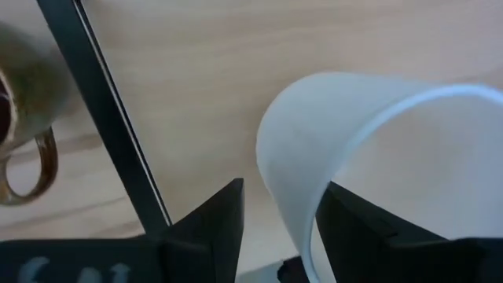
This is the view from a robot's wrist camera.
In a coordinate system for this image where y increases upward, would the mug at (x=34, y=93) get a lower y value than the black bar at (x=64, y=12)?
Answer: yes
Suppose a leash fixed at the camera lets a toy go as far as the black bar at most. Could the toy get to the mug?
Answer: no
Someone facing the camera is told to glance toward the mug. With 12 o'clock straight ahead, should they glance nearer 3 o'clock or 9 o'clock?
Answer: 3 o'clock
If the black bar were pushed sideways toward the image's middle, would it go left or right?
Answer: right
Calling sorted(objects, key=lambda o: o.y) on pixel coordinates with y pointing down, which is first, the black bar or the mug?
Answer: the black bar
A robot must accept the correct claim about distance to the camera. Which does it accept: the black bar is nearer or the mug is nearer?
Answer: the black bar is nearer
